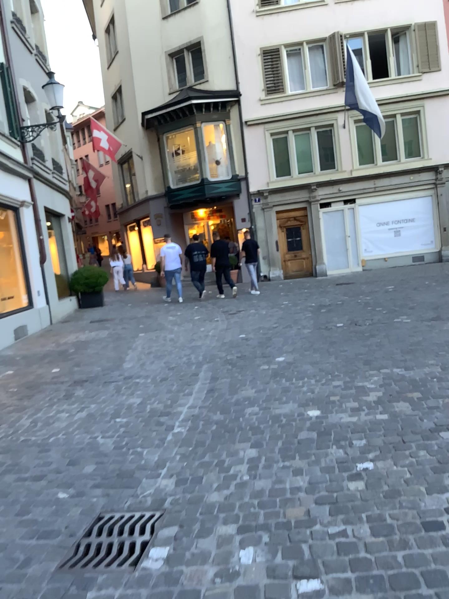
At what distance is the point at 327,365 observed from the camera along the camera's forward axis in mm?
4809

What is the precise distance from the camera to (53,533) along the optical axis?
2455mm

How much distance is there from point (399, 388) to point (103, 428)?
2.30 metres

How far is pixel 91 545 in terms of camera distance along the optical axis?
92.4 inches

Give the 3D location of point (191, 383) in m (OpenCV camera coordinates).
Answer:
(-0.31, 0.88, 4.84)

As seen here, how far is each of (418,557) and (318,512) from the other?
0.51 metres

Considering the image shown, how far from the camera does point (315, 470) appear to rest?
2697 mm

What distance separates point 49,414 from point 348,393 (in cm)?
252

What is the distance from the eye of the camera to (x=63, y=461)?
330cm

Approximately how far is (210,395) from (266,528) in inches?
85.8

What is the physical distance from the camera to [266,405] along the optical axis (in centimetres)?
391

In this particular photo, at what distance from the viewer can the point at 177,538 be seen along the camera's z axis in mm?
2279

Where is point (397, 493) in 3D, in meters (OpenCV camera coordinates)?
(0.82, 0.94, 2.35)

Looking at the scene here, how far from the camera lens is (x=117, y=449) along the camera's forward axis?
3.40m

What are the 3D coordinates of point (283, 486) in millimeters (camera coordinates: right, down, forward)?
(308, 1001, 2578)

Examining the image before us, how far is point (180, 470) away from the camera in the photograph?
2.96m
